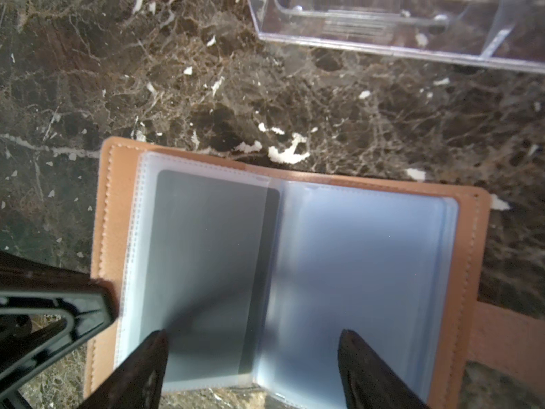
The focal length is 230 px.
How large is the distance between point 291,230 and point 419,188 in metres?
0.056

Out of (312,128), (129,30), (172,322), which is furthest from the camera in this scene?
(129,30)

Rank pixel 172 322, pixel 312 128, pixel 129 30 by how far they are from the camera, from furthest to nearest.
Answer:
pixel 129 30
pixel 312 128
pixel 172 322

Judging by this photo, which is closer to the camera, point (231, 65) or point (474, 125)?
point (474, 125)

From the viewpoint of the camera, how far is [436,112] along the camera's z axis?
104 mm

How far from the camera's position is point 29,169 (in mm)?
173

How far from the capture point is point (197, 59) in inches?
5.30

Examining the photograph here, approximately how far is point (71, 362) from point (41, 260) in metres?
0.078

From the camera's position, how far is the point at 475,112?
10.1cm

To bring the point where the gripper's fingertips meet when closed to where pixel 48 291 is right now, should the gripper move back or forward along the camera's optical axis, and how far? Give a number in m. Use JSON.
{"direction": "back", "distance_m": 0.019}

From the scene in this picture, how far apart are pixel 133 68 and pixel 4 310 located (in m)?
0.143

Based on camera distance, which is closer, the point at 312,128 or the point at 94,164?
the point at 312,128

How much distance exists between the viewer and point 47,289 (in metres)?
0.074

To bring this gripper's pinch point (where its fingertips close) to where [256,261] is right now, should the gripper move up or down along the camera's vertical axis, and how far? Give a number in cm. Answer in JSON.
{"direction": "up", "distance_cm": 2.9}

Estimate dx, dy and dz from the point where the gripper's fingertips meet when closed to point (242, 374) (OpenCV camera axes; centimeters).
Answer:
(-0.6, 2.2, 1.2)

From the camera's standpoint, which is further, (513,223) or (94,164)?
(94,164)

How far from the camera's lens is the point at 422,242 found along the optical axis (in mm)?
98

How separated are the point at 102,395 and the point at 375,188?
11.9 cm

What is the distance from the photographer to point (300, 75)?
0.119 m

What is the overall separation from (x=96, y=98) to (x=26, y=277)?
13.0 cm

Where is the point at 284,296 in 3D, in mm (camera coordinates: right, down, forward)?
(5, 40, 106)

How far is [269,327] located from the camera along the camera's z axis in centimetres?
10.7

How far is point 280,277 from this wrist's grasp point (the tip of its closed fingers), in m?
0.028

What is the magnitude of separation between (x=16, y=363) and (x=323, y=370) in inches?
4.75

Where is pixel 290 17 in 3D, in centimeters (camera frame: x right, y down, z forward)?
(0.8, -8.9, 12.0)

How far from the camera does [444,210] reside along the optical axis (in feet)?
0.318

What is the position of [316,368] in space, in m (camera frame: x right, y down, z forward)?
(0.019, 0.068, 0.102)
